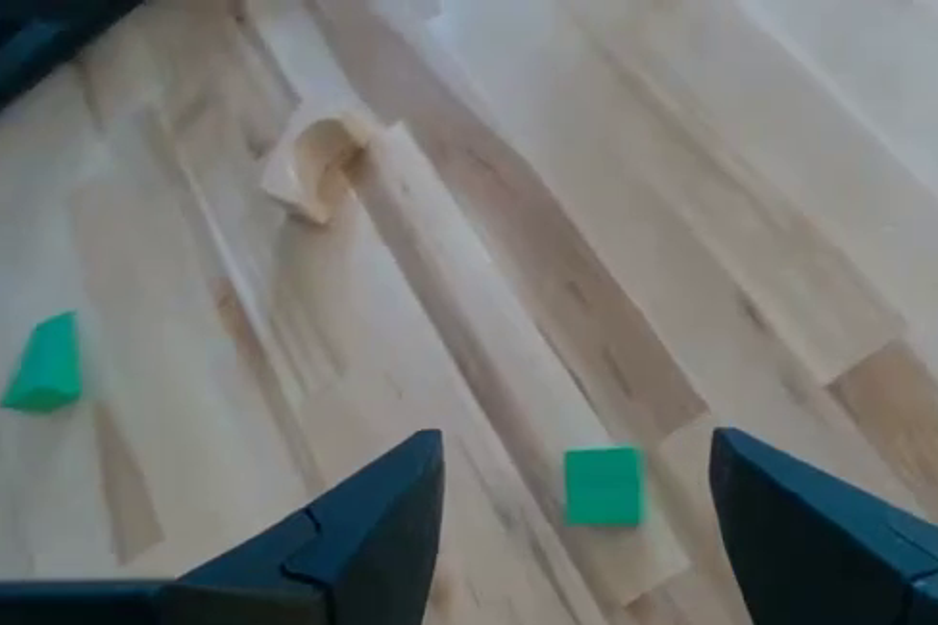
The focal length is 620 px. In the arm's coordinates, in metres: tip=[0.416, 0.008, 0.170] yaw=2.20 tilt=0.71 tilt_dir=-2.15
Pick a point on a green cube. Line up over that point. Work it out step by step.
Green cube: at (600, 487)
Going straight down, the gripper lands at: (668, 502)
Gap right in the picture ≈ -0.024 m
Gap up in the picture ≈ 0.005 m
Picture right, in the arm's axes = (cos(yaw), sin(yaw)) = (cos(2.20), sin(2.20)) = (-0.589, 0.808)
Picture up, in the arm's axes = (-sin(yaw), cos(yaw)) = (-0.808, -0.589)
Move = gap right * picture right + gap up * picture up = -0.024 * (-0.589, 0.808) + 0.005 * (-0.808, -0.589) = (0.010, -0.022) m
Goal = tip + move = (0.416, 0.008) + (0.010, -0.022) = (0.426, -0.014) m
Length of the move = sqrt(0.010^2 + (-0.022)^2) = 0.024 m
Lined up already (within 0.02 m)? 0.024 >= 0.02, so no
